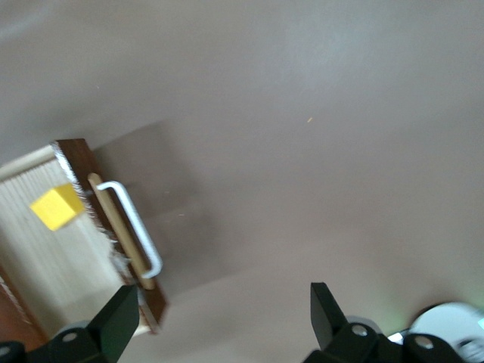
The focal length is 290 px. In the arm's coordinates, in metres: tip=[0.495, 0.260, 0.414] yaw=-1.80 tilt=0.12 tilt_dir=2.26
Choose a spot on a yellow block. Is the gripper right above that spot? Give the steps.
Yellow block: pixel (59, 204)
Spot straight below the gripper: (251, 168)
Offset right in the image ≈ -0.270 m
Offset up in the image ≈ -0.024 m
Image right, in the arm's axes = (cos(yaw), sin(yaw)) = (cos(-1.80), sin(-1.80)) = (-0.227, -0.974)
Image up, in the arm's axes = (-sin(yaw), cos(yaw)) = (0.974, -0.227)
Move = offset right × image right + offset up × image up = -0.270 × (-0.227, -0.974) + (-0.024) × (0.974, -0.227) = (0.038, 0.268) m
Target = tip + move = (0.495, 0.260) + (0.038, 0.268) = (0.533, 0.528) m
Length of the move = √(0.038² + 0.268²) = 0.271 m
Lined up (within 0.02 m)? 0.271 ≥ 0.02, so no
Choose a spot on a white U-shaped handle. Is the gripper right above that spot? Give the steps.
White U-shaped handle: pixel (131, 213)
Spot straight below the gripper: (251, 168)
Offset right in the image ≈ -0.182 m
Offset up in the image ≈ -0.049 m
Image right, in the arm's axes = (cos(yaw), sin(yaw)) = (cos(-1.80), sin(-1.80)) = (-0.227, -0.974)
Image up, in the arm's axes = (-sin(yaw), cos(yaw)) = (0.974, -0.227)
Move = offset right × image right + offset up × image up = -0.182 × (-0.227, -0.974) + (-0.049) × (0.974, -0.227) = (-0.006, 0.188) m
Target = tip + move = (0.495, 0.260) + (-0.006, 0.188) = (0.489, 0.448) m
Length of the move = √((-0.006)² + 0.188²) = 0.188 m
Lined up (within 0.02 m)? 0.188 ≥ 0.02, so no
